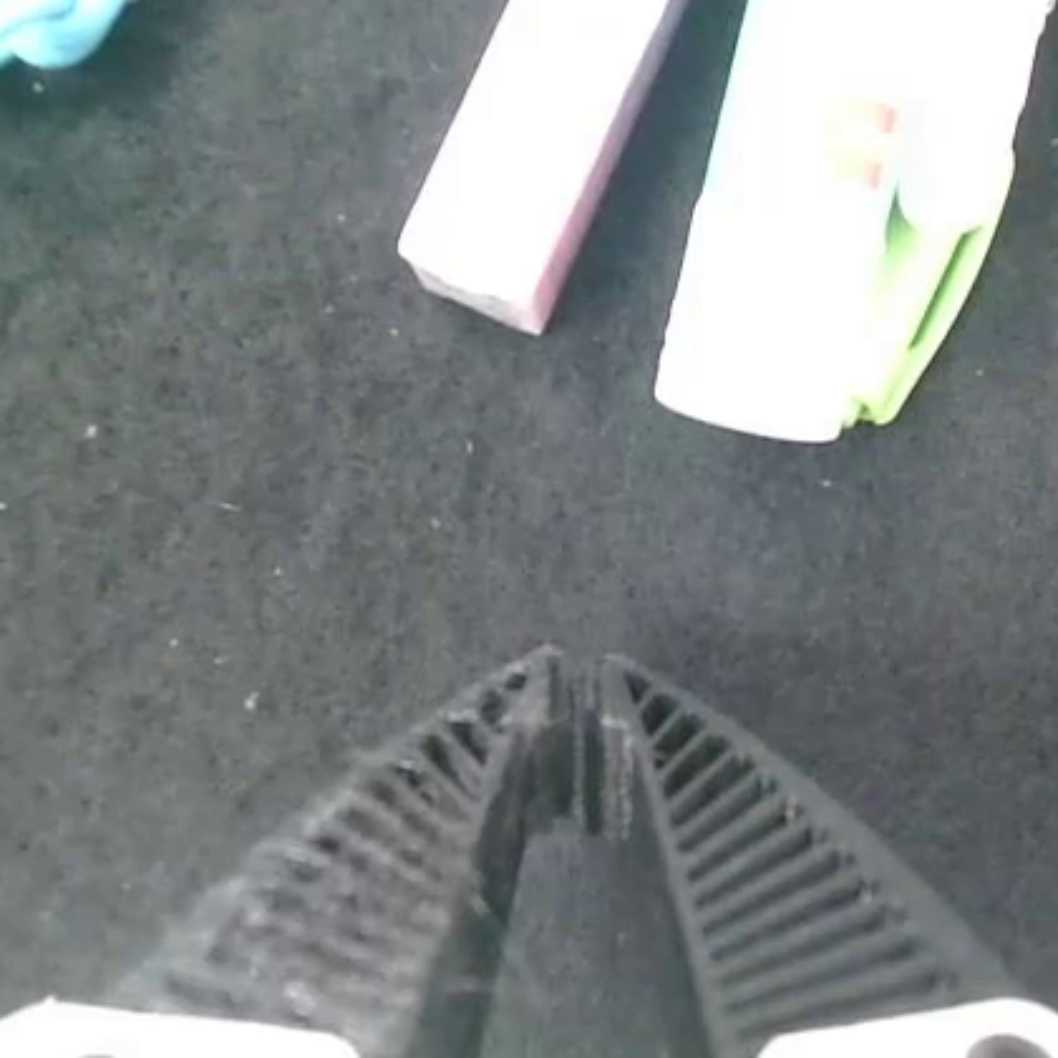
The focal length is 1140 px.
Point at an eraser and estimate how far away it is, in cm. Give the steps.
Location: (565, 114)
Edge pixels: (475, 73), (625, 139)
Size in the image = √((625 - 475)² + (139 - 73)²) = 164 px
True size ≈ 2.0 cm
Distance = focal length × true size / size in the image = 1140 × 2.0 / 164 = 13.9 cm
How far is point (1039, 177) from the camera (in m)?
0.146
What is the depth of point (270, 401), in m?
0.148
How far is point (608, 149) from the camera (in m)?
0.142
